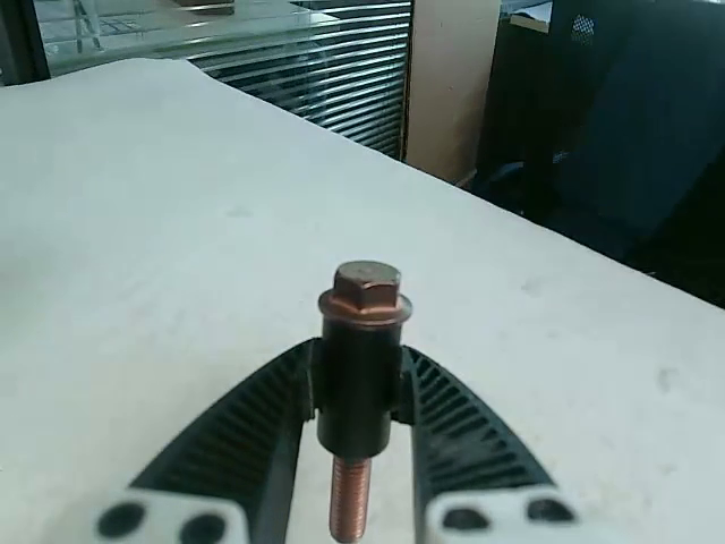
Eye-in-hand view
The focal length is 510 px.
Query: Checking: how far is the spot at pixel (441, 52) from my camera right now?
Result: 157.8 cm
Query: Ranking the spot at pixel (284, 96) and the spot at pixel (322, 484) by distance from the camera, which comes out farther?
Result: The spot at pixel (284, 96)
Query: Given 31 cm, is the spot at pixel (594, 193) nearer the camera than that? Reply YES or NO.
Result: NO
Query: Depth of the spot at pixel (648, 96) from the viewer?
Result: 49.3 cm
